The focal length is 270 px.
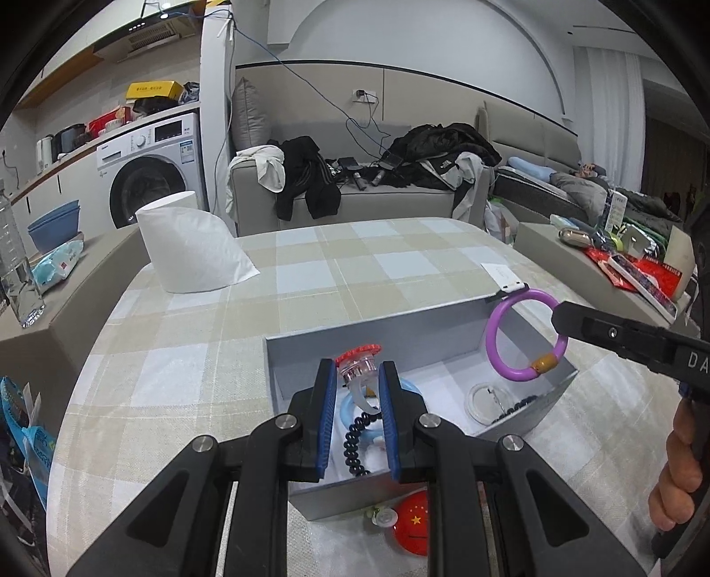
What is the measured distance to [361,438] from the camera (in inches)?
6.40

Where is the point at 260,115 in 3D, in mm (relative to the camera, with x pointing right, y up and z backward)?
(-485, 970, -1111)

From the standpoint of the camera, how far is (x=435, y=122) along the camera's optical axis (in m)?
1.69

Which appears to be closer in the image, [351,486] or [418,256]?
[351,486]

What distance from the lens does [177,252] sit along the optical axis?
0.949 feet

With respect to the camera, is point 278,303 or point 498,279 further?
point 498,279

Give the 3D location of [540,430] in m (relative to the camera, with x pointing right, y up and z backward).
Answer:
(0.146, -0.100, -0.161)

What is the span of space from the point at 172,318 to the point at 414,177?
1.37m

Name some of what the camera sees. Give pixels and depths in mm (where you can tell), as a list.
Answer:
- grey box (377, 331): 182 mm
- purple bangle (524, 335)
- clear hoop (487, 402)
- blue ring (412, 386)
- red badge (413, 528): 110 mm
- red-topped charm (358, 363): 121 mm

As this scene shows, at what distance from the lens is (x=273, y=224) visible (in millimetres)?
1119

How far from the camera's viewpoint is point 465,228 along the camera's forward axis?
20.88 inches

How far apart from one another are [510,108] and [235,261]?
273.2cm

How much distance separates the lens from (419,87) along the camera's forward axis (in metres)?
1.52

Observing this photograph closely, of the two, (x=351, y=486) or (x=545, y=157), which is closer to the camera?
(x=351, y=486)

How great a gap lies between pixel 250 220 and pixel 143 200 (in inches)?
25.71

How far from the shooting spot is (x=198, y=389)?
19.6cm

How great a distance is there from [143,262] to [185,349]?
1.264 feet

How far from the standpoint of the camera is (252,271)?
0.36 meters
